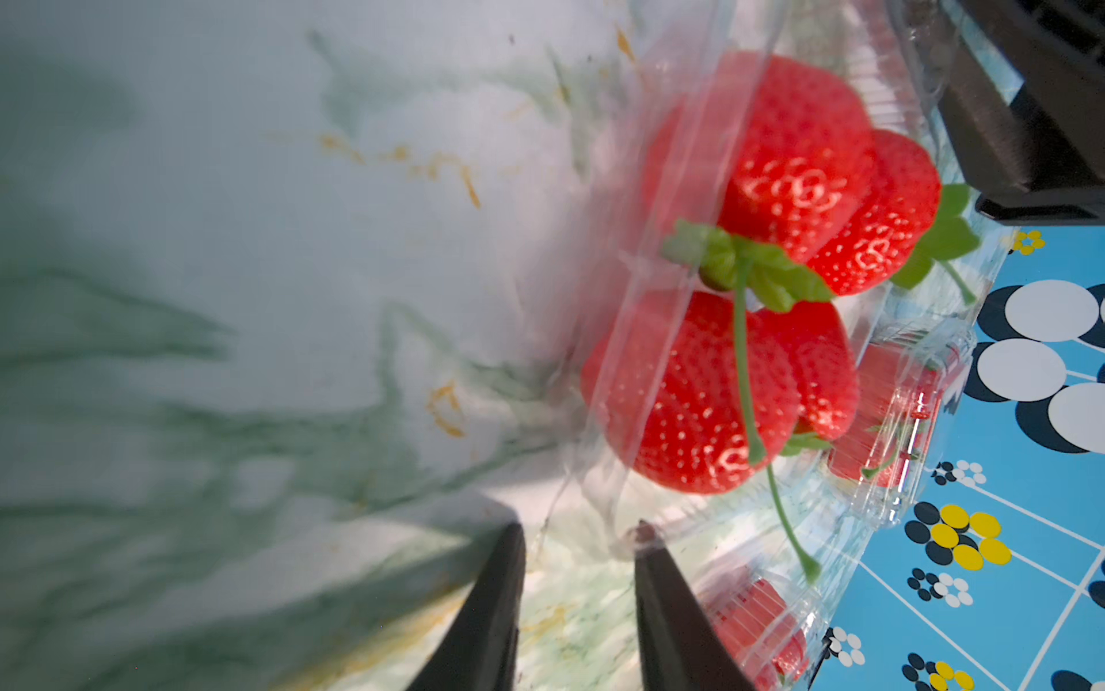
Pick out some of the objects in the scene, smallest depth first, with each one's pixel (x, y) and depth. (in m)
1. red strawberry: [803, 166], 0.073 m
2. red strawberry: [903, 202], 0.093 m
3. red strawberry: [768, 644], 0.181 m
4. red strawberry: [894, 421], 0.202 m

